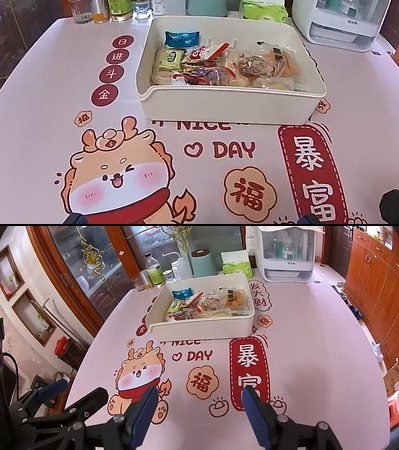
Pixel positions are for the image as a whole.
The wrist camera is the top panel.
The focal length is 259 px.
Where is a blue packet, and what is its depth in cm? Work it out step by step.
Position in the image: (182, 40)
Opposite edges: (164, 40), (199, 40)
Span in pixels = 199 - 164 = 35 px
Real span ≈ 7.6 cm
Distance from the camera = focal length * real span / span in pixels = 259 * 7.6 / 35 = 56.2 cm
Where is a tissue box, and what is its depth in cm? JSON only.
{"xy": [263, 5], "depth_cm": 61.5}
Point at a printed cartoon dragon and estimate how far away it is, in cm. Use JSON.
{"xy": [124, 192], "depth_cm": 36.4}
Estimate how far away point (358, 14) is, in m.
0.520
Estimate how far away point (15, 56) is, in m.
0.888
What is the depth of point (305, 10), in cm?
57.7
